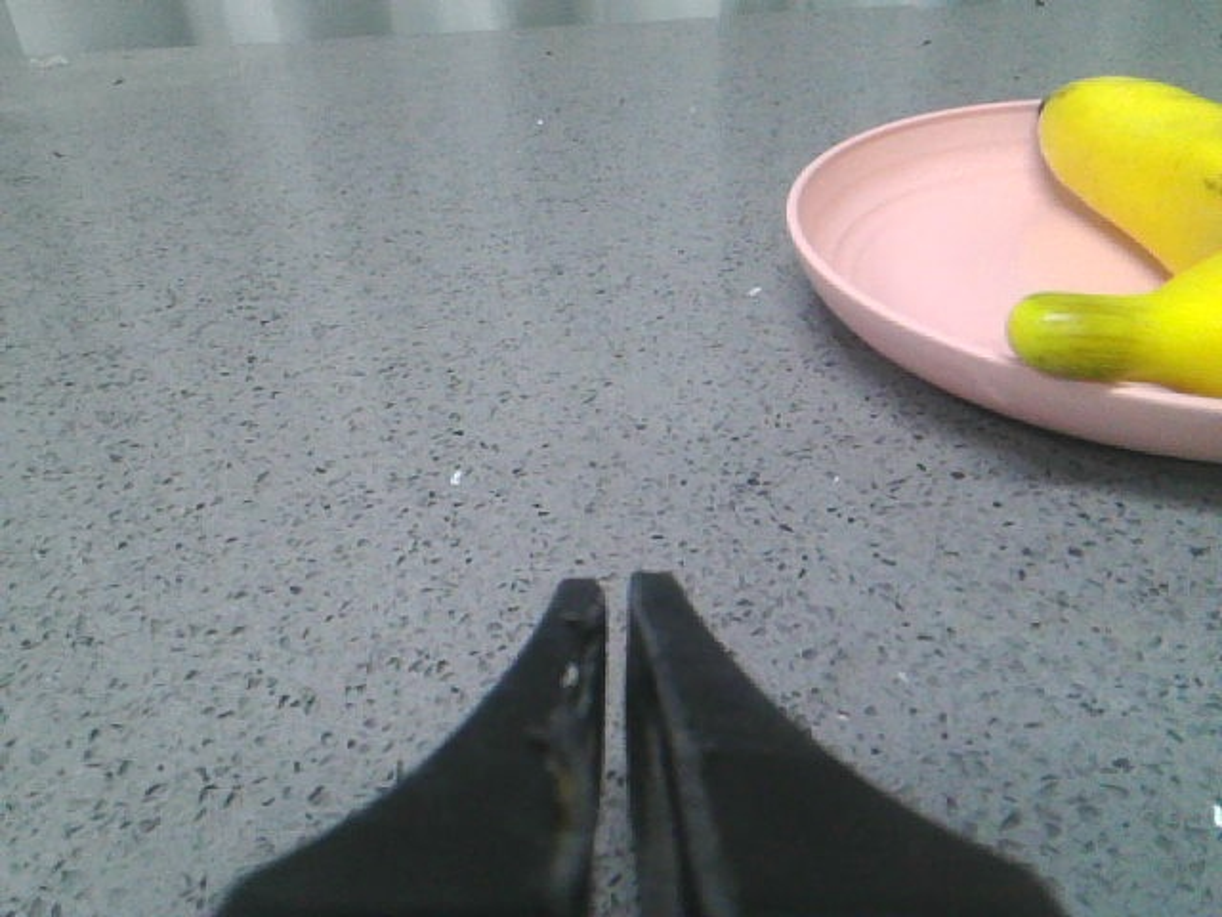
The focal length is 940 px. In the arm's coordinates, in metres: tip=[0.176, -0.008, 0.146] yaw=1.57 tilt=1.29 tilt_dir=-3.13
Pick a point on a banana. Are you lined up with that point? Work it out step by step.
Banana: pixel (1144, 174)
Where the gripper would land if lowered vertically: (606, 863)
Error right in the image ≈ 0.149 m
Error up in the image ≈ 0.179 m
Image right, in the arm's axes = (cos(yaw), sin(yaw)) = (cos(1.57), sin(1.57)) = (0.001, 1.000)
Image up, in the arm's axes = (-sin(yaw), cos(yaw)) = (-1.000, 0.001)
Move = error right · image right + error up · image up = 0.149 · (0.001, 1.000) + 0.179 · (-1.000, 0.001) = (-0.179, 0.149) m
Goal = tip + move = (0.176, -0.008) + (-0.179, 0.149) = (-0.003, 0.141) m
Length of the move = √((-0.179)² + 0.149²) = 0.233 m
Lined up (within 0.02 m)? 0.233 ≥ 0.02, so no
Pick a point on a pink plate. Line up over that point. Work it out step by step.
Pink plate: pixel (919, 213)
Where the gripper would land if lowered vertically: (606, 863)
Error right in the image ≈ 0.103 m
Error up in the image ≈ 0.219 m
Image right, in the arm's axes = (cos(yaw), sin(yaw)) = (cos(1.57), sin(1.57)) = (0.001, 1.000)
Image up, in the arm's axes = (-sin(yaw), cos(yaw)) = (-1.000, 0.001)
Move = error right · image right + error up · image up = 0.103 · (0.001, 1.000) + 0.219 · (-1.000, 0.001) = (-0.219, 0.103) m
Goal = tip + move = (0.176, -0.008) + (-0.219, 0.103) = (-0.043, 0.095) m
Length of the move = √((-0.219)² + 0.103²) = 0.242 m
Lined up before moving (within 0.02 m)? 0.242 ≥ 0.02, so no
